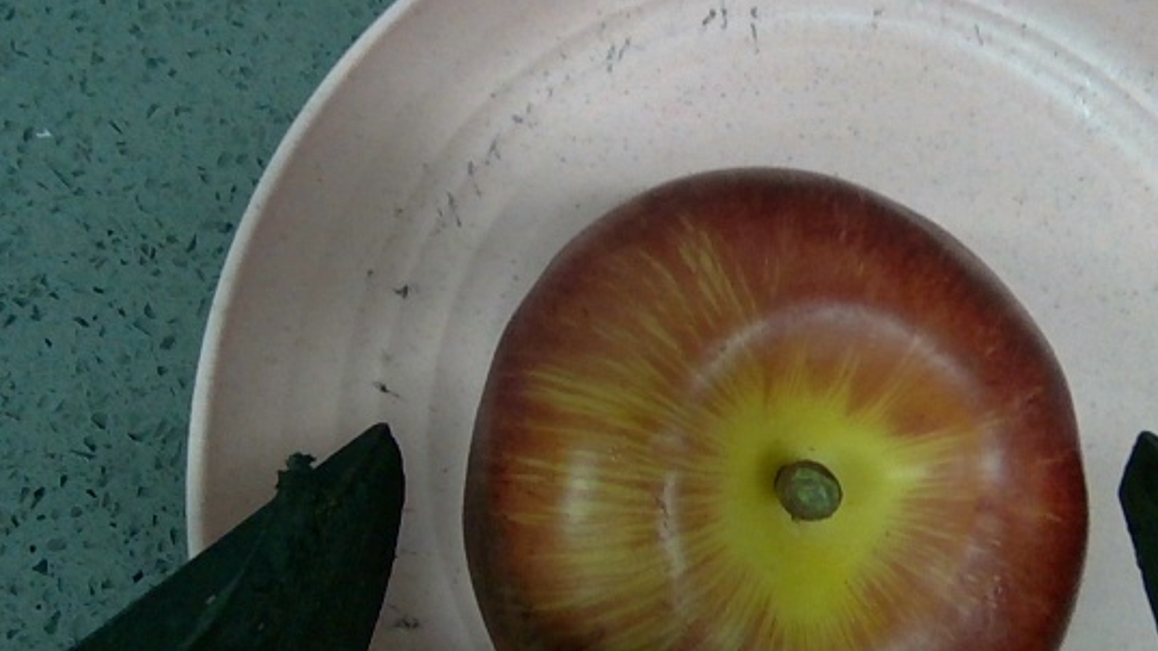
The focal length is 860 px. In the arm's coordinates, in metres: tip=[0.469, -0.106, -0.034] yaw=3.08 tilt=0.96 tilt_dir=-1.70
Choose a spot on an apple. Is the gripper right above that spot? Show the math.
Apple: pixel (777, 494)
Spot straight below the gripper: (760, 460)
Gap right in the picture ≈ -0.001 m
Gap up in the picture ≈ -0.006 m
Picture right, in the arm's axes = (cos(yaw), sin(yaw)) = (cos(3.08), sin(3.08)) = (-0.998, 0.062)
Picture up, in the arm's axes = (-sin(yaw), cos(yaw)) = (-0.062, -0.998)
Move = gap right × picture right + gap up × picture up = -0.001 × (-0.998, 0.062) + (-0.006) × (-0.062, -0.998) = (0.001, 0.006) m
Goal = tip + move = (0.469, -0.106) + (0.001, 0.006) = (0.470, -0.100) m
Length of the move = √(0.001² + 0.006²) = 0.006 m
Lined up (within 0.02 m)? 0.006 < 0.02, so yes
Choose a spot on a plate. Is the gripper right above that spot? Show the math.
Plate: pixel (921, 26)
Spot straight below the gripper: (760, 460)
Gap right in the picture ≈ 0.045 m
Gap up in the picture ≈ 0.103 m
Picture right, in the arm's axes = (cos(yaw), sin(yaw)) = (cos(3.08), sin(3.08)) = (-0.998, 0.062)
Picture up, in the arm's axes = (-sin(yaw), cos(yaw)) = (-0.062, -0.998)
Move = gap right × picture right + gap up × picture up = 0.045 × (-0.998, 0.062) + 0.103 × (-0.062, -0.998) = (-0.051, -0.100) m
Goal = tip + move = (0.469, -0.106) + (-0.051, -0.100) = (0.418, -0.206) m
Length of the move = √((-0.051)² + (-0.100)²) = 0.112 m
Lined up (within 0.02 m)? 0.112 ≥ 0.02, so no
